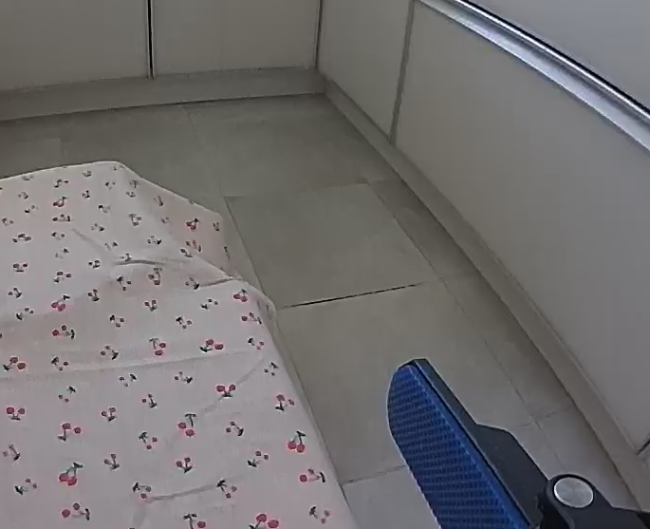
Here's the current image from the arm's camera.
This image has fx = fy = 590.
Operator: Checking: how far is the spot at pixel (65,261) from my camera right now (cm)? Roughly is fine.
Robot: That's 47 centimeters.
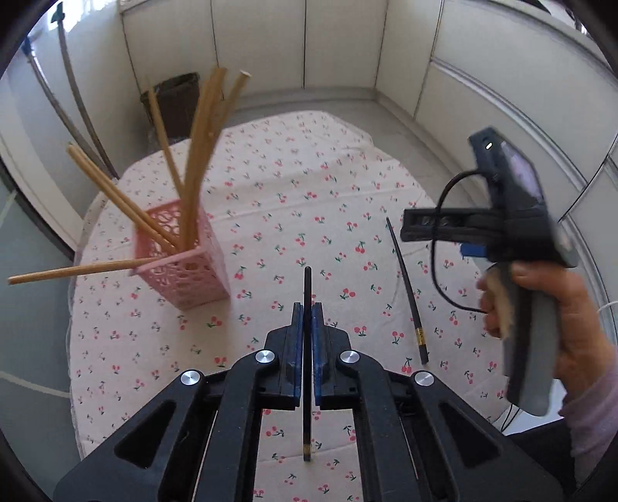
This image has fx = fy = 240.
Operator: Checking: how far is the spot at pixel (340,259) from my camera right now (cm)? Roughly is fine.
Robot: That's 28 centimeters.
